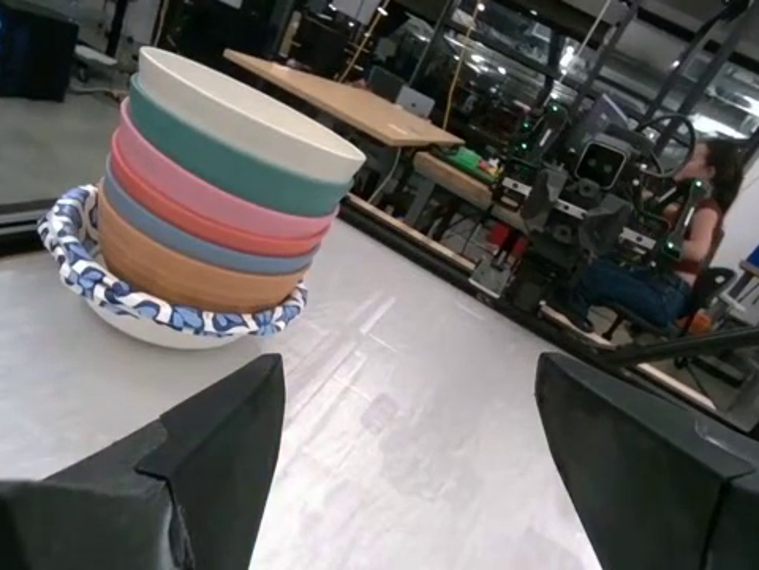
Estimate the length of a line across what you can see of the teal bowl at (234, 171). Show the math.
Actual size ≈ 13.2 cm
Opposite edges: (130, 109), (332, 208)
Apparent size = √((332 − 130)² + (208 − 109)²) = 225 px
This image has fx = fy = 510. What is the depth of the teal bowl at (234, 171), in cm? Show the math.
Depth = focal length × actual size ÷ apparent size = 510 × 13.2 ÷ 225 = 29.9 cm
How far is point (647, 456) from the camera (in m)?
0.07
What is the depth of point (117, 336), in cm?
35.9
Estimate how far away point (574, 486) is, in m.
0.09
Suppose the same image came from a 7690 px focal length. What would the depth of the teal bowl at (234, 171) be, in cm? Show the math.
Depth = focal length × actual size ÷ apparent size = 7690 × 13.2 ÷ 225 = 451.1 cm
